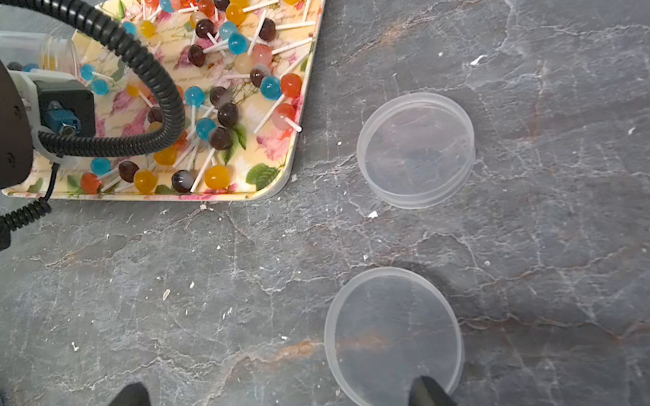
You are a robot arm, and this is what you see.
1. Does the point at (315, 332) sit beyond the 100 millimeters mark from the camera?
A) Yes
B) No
A)
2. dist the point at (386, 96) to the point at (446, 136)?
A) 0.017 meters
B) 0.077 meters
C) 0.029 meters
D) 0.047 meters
D)
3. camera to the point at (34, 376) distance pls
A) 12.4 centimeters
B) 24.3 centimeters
B)
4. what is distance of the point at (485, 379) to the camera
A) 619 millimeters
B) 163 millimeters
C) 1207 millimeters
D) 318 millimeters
B)
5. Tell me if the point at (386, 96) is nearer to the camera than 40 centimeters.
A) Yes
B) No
A)
